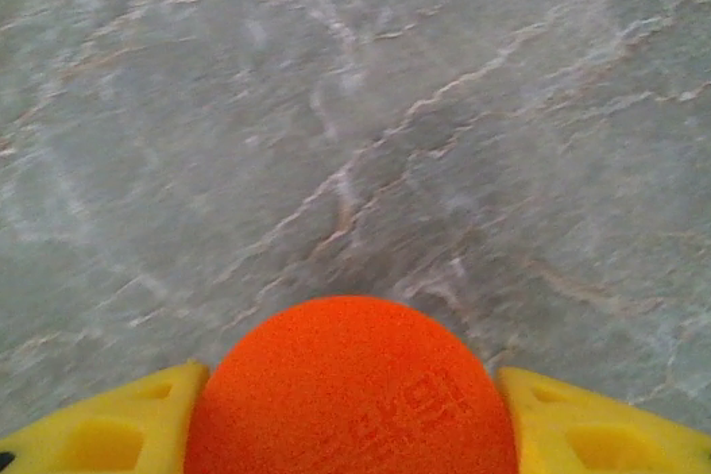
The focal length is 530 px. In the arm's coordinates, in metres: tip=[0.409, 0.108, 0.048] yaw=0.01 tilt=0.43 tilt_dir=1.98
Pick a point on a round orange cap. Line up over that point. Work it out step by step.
Round orange cap: at (351, 419)
Spot straight below the gripper: (361, 396)
Error right in the image ≈ 0.001 m
Error up in the image ≈ 0.005 m (as if seen from straight overhead; perspective puts the point's pixel below the landing spot)
Image right, in the arm's axes = (cos(yaw), sin(yaw)) = (cos(0.01), sin(0.01)) = (1.000, 0.010)
Image up, in the arm's axes = (-sin(yaw), cos(yaw)) = (-0.010, 1.000)
Move = error right · image right + error up · image up = 0.001 · (1.000, 0.010) + 0.005 · (-0.010, 1.000) = (0.001, 0.005) m
Target = tip + move = (0.409, 0.108) + (0.001, 0.005) = (0.410, 0.113) m
Length of the move = √(0.001² + 0.005²) = 0.005 m
Already lined up (within 0.02 m)? 0.005 < 0.02, so yes
